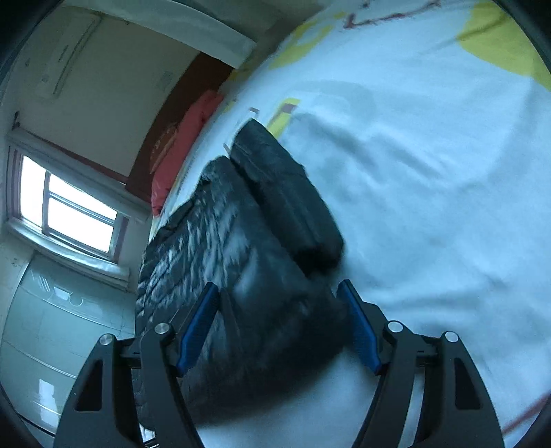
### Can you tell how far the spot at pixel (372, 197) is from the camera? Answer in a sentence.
From the viewpoint of this photo, the spot at pixel (372, 197) is 12 centimeters away.

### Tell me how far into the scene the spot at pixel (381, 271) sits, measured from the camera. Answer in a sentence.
The image puts the spot at pixel (381, 271) at a depth of 10 centimeters.

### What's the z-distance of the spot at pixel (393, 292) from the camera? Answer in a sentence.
The range from the camera to the spot at pixel (393, 292) is 9 centimeters.

